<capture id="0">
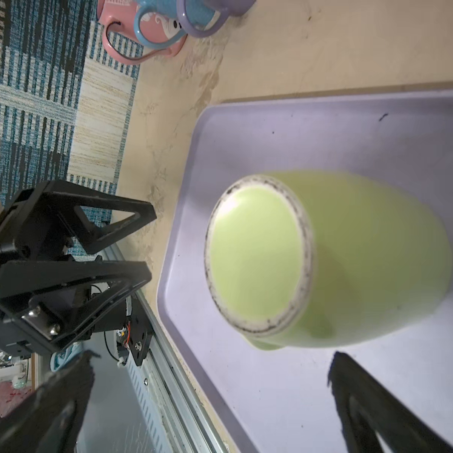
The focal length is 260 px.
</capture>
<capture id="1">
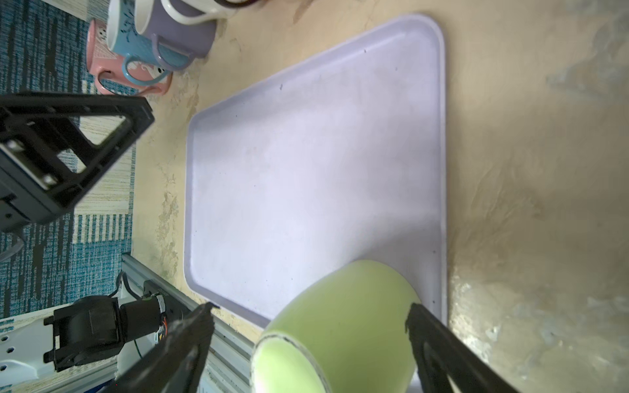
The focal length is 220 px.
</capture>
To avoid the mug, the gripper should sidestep right.
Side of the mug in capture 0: right.
